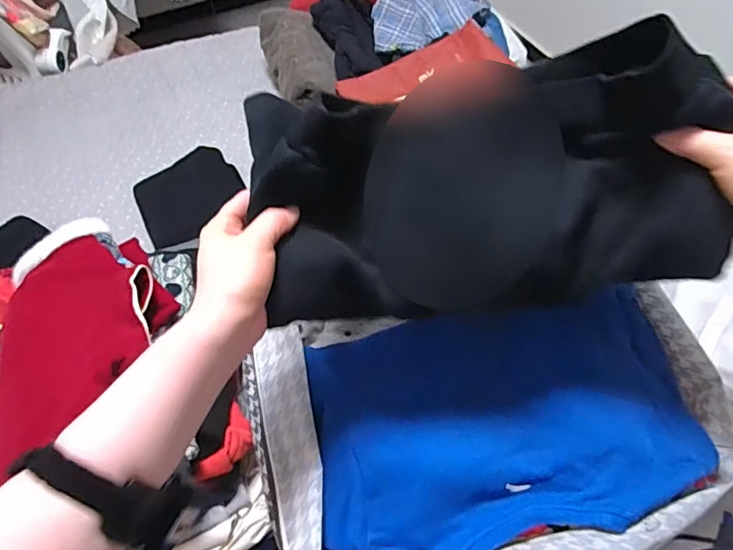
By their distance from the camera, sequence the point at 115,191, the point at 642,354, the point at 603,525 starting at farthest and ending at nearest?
the point at 115,191, the point at 642,354, the point at 603,525

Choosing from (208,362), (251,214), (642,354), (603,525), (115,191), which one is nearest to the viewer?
(208,362)

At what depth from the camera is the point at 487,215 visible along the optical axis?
0.443m

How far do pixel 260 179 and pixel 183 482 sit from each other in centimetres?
23.0

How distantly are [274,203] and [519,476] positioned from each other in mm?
350

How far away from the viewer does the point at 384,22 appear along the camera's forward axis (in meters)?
1.438

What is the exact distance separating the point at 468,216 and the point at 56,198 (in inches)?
52.79

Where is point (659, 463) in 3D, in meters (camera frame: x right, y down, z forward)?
(0.272, 0.175, 0.479)

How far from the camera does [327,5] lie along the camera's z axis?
148.2 centimetres

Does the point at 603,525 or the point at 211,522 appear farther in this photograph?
the point at 211,522

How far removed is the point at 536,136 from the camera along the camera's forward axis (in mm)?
423

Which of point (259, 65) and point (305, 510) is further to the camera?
point (259, 65)

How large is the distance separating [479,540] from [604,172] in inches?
13.64

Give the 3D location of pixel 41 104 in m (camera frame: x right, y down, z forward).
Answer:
(-1.009, -0.528, 1.586)

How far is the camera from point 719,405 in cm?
51.2

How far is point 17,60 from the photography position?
1.602 metres

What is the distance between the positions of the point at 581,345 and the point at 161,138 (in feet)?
4.490

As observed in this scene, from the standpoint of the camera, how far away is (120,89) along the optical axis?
1.642 metres

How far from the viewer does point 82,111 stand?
157.8cm

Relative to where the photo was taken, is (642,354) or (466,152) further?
(642,354)

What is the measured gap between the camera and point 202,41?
5.673ft

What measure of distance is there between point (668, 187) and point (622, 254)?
6.1 cm

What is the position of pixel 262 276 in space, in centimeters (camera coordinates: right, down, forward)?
(-7.6, 0.2, 37.4)
